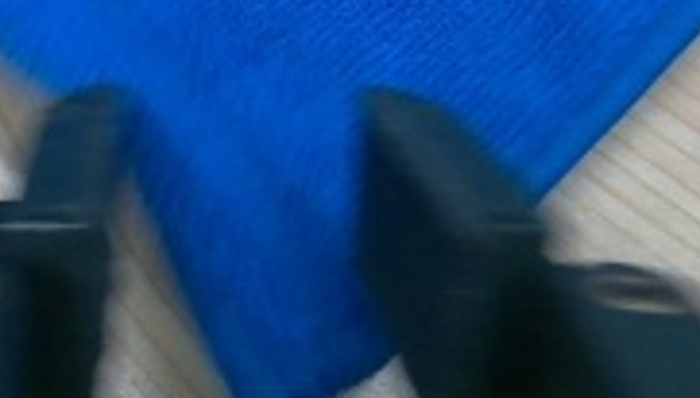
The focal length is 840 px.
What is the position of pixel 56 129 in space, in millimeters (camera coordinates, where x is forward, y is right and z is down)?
(85, -31, -7)

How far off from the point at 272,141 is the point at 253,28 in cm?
2.1

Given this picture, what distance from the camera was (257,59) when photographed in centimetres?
13.0

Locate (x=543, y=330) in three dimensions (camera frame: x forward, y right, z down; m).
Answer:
(0.075, 0.015, 0.010)

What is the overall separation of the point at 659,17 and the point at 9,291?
122mm

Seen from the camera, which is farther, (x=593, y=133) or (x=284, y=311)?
(x=593, y=133)

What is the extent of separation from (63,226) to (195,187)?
0.050m

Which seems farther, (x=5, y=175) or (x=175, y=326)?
(x=5, y=175)

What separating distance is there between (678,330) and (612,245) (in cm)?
7.4

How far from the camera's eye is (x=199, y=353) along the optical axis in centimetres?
10.7

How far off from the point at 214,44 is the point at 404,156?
5.4 centimetres

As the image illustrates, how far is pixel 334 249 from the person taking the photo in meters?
0.116

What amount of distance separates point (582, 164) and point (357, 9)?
0.137 ft

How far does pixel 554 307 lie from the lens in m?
0.074

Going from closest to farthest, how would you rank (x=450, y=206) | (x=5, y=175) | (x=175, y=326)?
1. (x=450, y=206)
2. (x=175, y=326)
3. (x=5, y=175)

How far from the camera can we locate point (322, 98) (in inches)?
5.08

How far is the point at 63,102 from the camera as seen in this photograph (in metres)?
0.092

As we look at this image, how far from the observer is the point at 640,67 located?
0.477 ft

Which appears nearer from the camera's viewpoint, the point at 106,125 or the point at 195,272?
the point at 106,125

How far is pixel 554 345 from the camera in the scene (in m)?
0.073

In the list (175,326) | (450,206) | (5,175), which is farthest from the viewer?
(5,175)

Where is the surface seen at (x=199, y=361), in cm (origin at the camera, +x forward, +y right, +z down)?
(10.8, -1.9, 2.1)

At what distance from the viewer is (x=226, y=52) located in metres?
0.130
